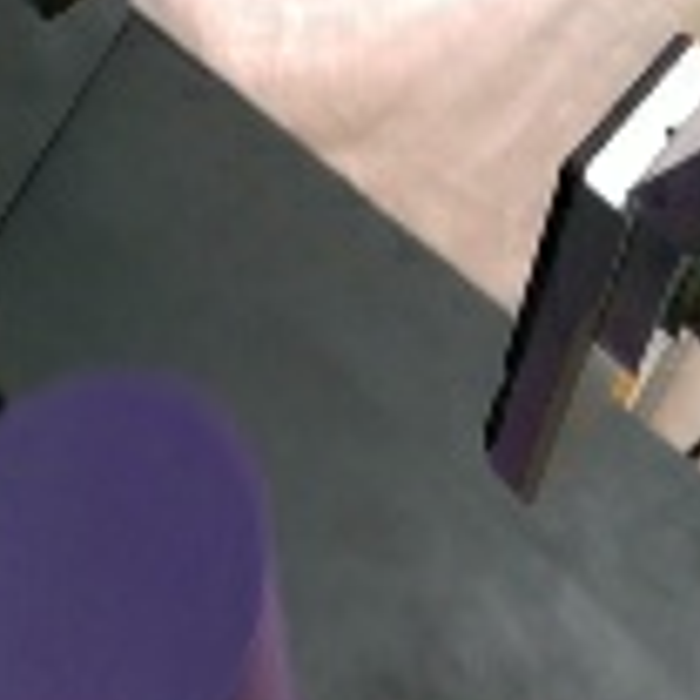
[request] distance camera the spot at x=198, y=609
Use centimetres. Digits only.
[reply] 12.8
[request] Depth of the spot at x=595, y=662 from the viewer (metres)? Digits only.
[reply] 0.386
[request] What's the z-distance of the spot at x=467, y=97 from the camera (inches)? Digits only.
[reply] 24.0
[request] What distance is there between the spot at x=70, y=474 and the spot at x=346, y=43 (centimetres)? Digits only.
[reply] 52.0
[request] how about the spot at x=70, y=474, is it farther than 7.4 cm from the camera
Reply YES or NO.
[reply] YES
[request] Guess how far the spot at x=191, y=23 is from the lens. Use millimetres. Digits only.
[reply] 673
